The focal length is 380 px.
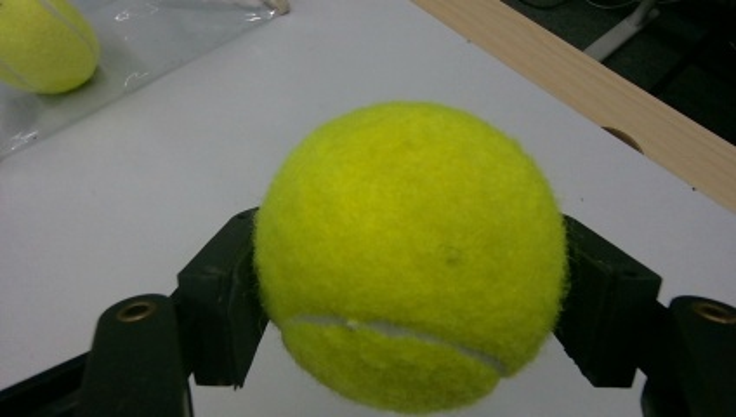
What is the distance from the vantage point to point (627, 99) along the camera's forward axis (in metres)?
0.329

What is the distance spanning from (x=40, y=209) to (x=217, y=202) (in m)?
0.107

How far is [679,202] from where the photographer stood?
0.257 metres

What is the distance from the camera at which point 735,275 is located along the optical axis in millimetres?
235

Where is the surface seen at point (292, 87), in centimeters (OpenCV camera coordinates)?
(-5.7, -9.1, 28.7)

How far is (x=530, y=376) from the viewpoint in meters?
0.202

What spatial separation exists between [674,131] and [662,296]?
0.168 meters

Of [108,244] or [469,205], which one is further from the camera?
[108,244]

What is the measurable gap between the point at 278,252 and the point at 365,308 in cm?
1.9

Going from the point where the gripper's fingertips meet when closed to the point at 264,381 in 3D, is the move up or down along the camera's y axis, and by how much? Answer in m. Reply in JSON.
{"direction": "down", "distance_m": 0.083}

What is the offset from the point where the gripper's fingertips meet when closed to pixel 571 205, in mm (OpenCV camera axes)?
(128, -8, 139)

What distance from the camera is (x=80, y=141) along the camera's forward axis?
0.255 m

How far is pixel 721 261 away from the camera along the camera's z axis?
0.786ft

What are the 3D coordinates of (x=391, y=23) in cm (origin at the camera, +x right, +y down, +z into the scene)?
(2.1, -16.1, 32.8)

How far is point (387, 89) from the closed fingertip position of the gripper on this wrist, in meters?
0.204

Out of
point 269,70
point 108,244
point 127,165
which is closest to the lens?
point 108,244

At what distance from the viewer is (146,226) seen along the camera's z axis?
23.0cm

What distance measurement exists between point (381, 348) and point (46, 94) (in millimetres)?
334

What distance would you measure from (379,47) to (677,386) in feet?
0.991

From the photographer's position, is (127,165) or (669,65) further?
(669,65)

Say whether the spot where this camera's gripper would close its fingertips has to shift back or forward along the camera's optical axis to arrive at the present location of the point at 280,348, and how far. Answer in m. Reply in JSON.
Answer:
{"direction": "forward", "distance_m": 0.089}

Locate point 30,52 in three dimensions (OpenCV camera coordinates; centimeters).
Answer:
(-20.6, -9.4, 22.9)

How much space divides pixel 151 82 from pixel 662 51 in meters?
1.622

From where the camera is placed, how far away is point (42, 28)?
229 millimetres

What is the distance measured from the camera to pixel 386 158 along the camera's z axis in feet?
0.215

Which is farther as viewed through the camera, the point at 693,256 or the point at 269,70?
the point at 269,70

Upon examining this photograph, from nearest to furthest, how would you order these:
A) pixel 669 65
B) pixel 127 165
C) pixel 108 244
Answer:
1. pixel 108 244
2. pixel 127 165
3. pixel 669 65
